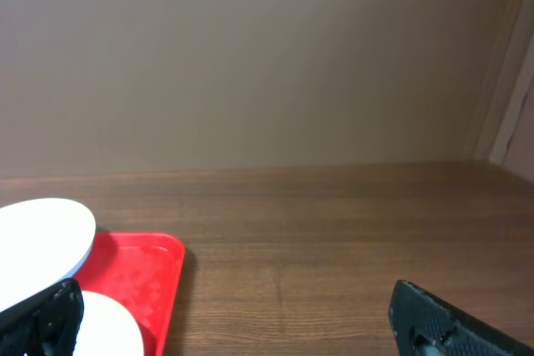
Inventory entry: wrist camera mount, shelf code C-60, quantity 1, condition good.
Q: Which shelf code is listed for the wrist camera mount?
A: The listed shelf code is C-60.
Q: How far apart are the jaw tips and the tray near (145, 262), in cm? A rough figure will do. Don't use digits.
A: Thirty-one centimetres
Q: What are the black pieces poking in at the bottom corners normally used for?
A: They are gripper fingers, used for grasping and holding objects.
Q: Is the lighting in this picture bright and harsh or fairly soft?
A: Fairly soft and dim
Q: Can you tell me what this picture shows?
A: It shows a brown wooden surface against a plain wall, with round white plate-like items and a red plastic tray at the left and black gripper fingers at the bottom corners.
